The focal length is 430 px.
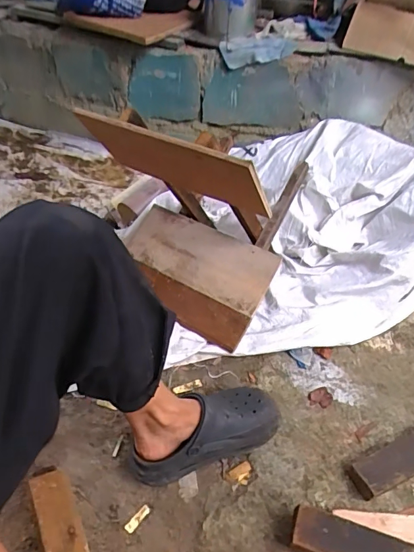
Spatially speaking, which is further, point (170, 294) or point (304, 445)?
point (170, 294)

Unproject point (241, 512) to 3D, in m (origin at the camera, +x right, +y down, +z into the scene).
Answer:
(0.057, 0.393, 0.721)

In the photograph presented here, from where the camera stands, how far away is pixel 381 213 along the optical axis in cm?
107.7

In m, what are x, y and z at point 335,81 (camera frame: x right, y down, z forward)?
(0.374, -0.569, 1.262)

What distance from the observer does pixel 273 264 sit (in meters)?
0.937

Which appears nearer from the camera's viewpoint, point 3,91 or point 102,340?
point 102,340

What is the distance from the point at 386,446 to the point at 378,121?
3.142ft

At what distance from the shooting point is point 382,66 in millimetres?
1215

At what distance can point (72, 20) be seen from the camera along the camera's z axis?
50.35 inches

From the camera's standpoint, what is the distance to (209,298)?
953mm

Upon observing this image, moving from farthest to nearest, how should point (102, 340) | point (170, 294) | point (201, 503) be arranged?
point (170, 294) → point (201, 503) → point (102, 340)

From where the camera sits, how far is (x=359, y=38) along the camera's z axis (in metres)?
1.208

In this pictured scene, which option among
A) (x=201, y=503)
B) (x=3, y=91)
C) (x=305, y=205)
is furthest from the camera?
(x=3, y=91)

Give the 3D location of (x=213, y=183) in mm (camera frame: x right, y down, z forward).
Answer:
(12, -163, 759)

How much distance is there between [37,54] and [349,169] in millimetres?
1041

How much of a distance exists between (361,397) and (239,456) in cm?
27.5

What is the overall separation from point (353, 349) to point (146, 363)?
0.541 m

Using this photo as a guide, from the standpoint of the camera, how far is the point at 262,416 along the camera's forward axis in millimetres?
765

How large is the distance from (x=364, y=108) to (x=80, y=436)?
1.167 meters

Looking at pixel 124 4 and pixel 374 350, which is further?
pixel 124 4

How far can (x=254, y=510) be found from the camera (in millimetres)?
723

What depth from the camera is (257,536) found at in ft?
2.292

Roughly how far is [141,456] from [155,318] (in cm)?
25.8
